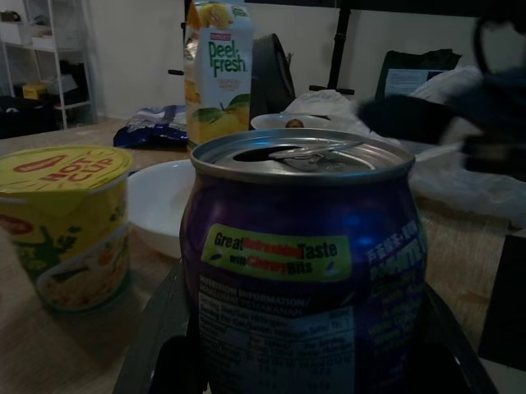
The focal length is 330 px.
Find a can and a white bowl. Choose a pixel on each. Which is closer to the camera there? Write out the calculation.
Can: pixel (64, 213), depth ≈ 20.1 cm
White bowl: pixel (150, 182), depth ≈ 35.1 cm
Comparison: 20.1 < 35.1
Closer to the camera: can
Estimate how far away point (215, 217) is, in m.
0.06
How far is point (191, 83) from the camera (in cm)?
42.7
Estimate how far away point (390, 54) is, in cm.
46.8
